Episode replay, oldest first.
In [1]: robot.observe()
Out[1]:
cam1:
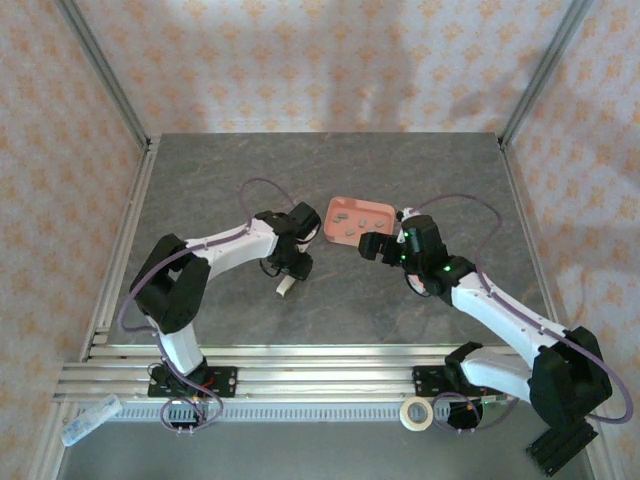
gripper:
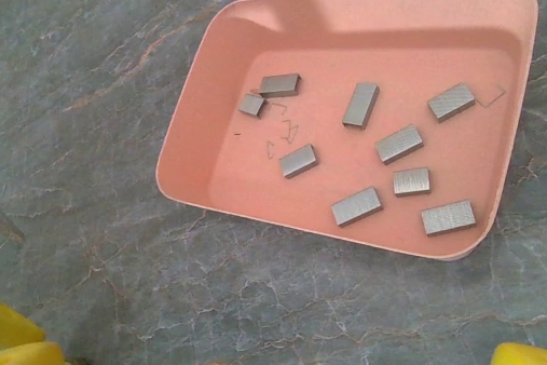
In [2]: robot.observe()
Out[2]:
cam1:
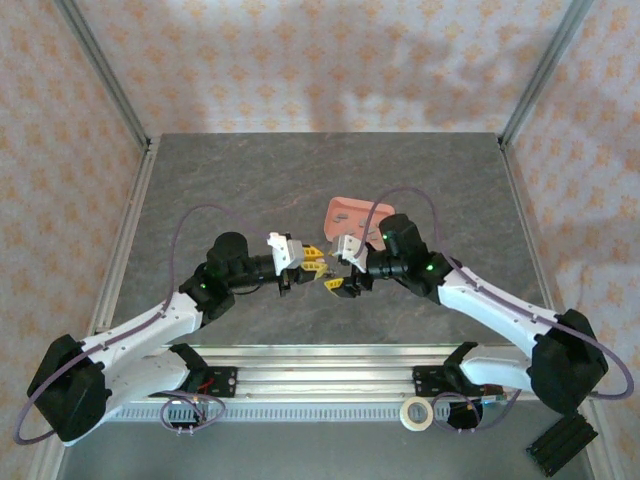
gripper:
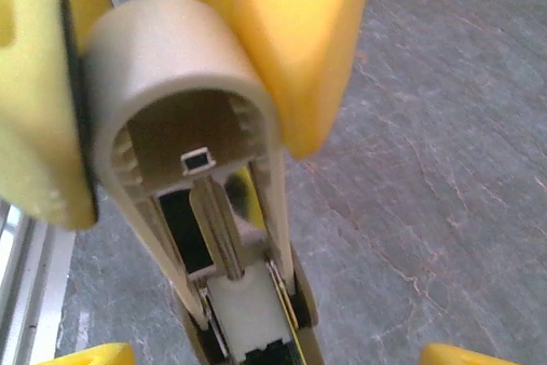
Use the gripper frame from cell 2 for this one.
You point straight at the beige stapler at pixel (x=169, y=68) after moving 1.1 centimeters left and 6.6 centimeters up.
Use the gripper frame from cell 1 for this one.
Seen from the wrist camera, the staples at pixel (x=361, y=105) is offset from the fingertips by 4.8 centimeters right.
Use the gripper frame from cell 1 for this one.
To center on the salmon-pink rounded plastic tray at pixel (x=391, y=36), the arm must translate right.
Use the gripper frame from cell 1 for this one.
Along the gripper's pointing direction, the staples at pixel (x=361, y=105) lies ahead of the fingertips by 17.2 centimeters.
